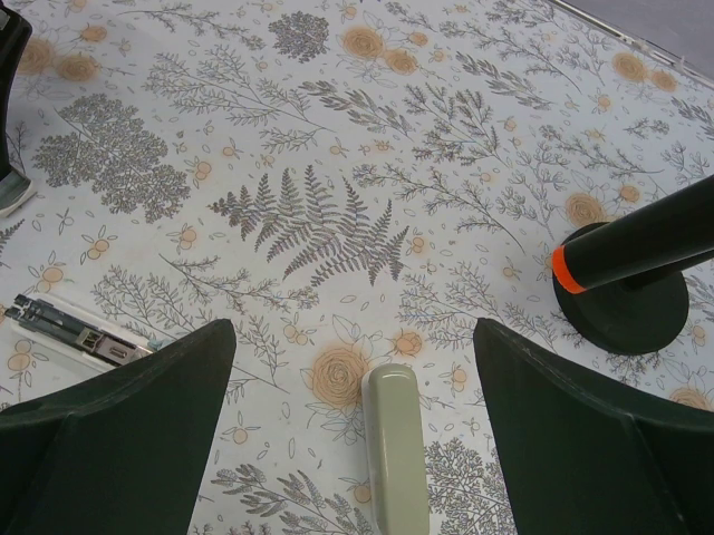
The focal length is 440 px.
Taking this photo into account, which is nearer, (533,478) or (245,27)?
(533,478)

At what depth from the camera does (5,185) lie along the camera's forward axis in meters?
0.302

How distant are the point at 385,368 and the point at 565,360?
17.4 centimetres

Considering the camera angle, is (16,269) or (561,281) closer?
(561,281)

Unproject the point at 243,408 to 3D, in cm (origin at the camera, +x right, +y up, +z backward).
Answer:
(-7.6, -9.1, -29.3)

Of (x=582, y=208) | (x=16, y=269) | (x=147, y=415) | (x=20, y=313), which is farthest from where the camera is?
(x=582, y=208)

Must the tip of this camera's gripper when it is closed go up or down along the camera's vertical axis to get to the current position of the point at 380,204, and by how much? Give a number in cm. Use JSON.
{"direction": "up", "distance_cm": 7.5}

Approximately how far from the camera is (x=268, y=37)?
403 millimetres

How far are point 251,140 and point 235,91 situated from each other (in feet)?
0.170

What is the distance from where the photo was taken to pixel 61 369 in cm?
28.4

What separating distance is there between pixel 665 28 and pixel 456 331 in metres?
0.443

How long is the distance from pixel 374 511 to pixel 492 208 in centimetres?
25.3

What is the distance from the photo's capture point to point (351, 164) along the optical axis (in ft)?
1.215

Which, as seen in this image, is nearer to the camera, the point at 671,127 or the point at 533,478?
the point at 533,478

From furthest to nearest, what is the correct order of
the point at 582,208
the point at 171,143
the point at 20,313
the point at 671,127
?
1. the point at 671,127
2. the point at 582,208
3. the point at 171,143
4. the point at 20,313

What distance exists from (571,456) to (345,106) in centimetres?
36.2

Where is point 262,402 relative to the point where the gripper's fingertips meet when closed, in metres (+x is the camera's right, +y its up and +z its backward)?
(-0.063, -0.069, -0.147)

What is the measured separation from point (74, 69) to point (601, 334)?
0.479m

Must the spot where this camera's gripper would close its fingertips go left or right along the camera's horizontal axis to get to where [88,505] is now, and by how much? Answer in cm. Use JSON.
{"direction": "left", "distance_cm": 4.2}

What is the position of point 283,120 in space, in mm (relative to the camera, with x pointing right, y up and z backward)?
(-63, 130, -375)

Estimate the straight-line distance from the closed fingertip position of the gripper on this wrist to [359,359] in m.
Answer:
0.173

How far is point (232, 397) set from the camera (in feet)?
0.965

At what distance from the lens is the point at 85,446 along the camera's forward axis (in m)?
0.069

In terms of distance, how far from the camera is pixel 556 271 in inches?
10.91

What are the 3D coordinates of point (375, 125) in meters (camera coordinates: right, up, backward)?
(0.016, 0.130, -0.388)

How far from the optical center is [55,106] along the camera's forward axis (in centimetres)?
34.6

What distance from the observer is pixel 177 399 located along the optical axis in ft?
0.339
